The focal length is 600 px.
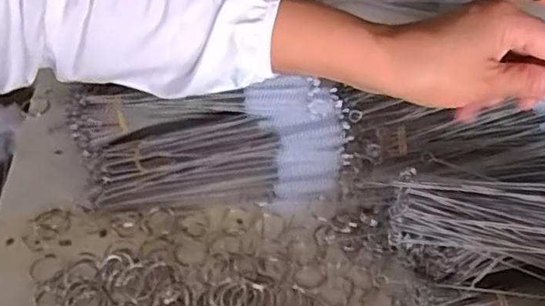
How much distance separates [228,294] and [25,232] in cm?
17.2

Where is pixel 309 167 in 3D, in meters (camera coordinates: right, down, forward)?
(0.032, 0.012, 0.499)

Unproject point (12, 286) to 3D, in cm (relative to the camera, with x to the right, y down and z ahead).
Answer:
(-18.3, 9.4, 45.5)

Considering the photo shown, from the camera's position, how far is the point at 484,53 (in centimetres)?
32.4

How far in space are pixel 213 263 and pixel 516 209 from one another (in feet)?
0.731

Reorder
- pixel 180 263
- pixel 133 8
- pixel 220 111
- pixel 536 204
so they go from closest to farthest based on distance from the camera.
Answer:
pixel 133 8, pixel 536 204, pixel 180 263, pixel 220 111

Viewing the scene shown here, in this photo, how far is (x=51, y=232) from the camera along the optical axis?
484 millimetres

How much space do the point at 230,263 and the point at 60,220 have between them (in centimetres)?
14.2

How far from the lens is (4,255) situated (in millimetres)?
475

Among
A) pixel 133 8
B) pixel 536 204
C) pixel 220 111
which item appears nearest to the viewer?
pixel 133 8

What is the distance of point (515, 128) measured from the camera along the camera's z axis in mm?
458

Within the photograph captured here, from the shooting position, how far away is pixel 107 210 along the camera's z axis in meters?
0.491

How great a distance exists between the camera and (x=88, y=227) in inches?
19.12

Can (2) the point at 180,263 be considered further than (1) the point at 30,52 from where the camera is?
Yes

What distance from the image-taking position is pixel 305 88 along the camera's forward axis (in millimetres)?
485

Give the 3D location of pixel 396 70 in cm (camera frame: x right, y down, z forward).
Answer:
(7.0, -4.7, 33.0)

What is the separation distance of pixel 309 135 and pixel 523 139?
0.174 meters

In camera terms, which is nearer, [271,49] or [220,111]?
[271,49]

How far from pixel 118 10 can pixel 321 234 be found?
0.226 m

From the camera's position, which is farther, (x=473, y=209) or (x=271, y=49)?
(x=473, y=209)

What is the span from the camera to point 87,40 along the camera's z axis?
1.150ft

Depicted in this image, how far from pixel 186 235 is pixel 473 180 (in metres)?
0.224

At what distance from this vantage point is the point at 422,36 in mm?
327
